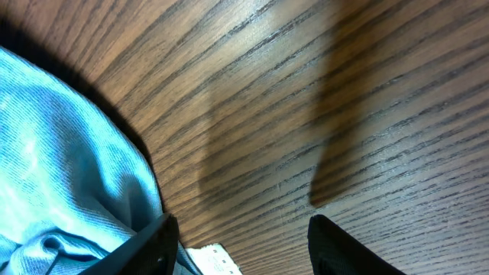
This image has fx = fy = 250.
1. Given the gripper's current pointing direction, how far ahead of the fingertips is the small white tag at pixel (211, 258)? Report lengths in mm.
24 millimeters.
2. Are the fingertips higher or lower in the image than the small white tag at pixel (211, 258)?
Higher.
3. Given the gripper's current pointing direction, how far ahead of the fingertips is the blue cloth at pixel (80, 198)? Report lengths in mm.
7 millimeters.
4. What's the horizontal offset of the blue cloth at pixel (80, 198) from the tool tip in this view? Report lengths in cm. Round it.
6 centimeters left.
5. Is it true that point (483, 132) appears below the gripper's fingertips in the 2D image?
No.
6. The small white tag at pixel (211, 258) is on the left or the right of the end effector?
Left.
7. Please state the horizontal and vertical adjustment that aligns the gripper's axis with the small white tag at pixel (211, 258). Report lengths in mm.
17 millimeters left, then 47 millimeters down.
